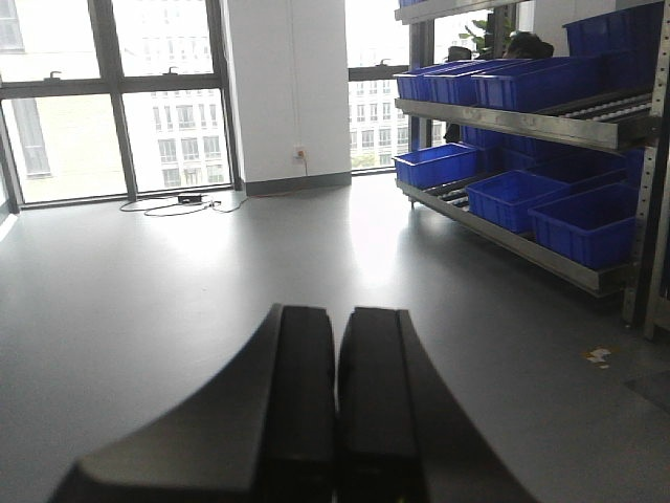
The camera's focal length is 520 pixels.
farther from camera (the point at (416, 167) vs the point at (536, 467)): The point at (416, 167).
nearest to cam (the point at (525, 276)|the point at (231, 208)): The point at (525, 276).
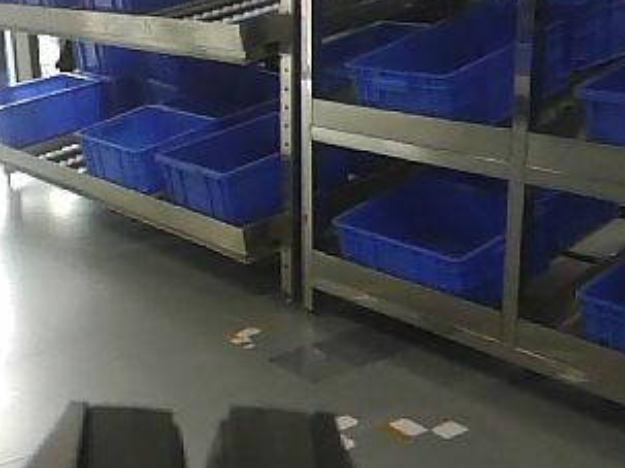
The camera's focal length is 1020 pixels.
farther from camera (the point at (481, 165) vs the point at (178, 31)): The point at (178, 31).
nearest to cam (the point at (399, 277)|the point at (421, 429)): The point at (421, 429).
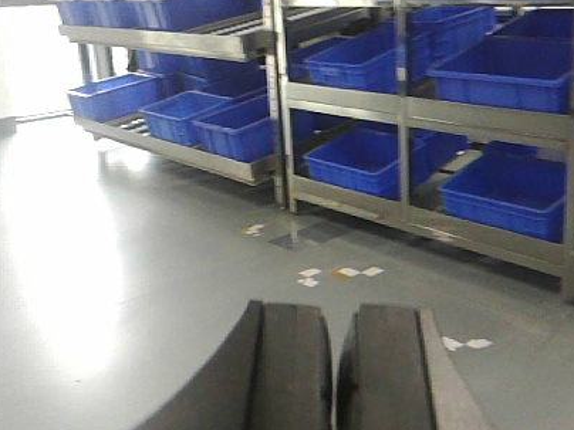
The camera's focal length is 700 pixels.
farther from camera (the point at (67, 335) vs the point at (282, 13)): The point at (282, 13).
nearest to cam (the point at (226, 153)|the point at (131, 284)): The point at (131, 284).
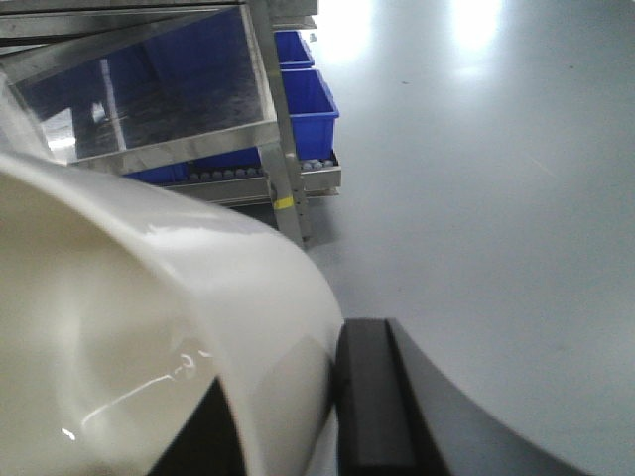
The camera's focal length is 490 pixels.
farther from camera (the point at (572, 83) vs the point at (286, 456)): The point at (572, 83).
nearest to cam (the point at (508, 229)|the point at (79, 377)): The point at (79, 377).
